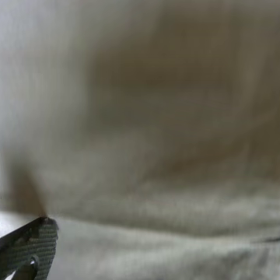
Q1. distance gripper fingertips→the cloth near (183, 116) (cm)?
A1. 4.4 cm

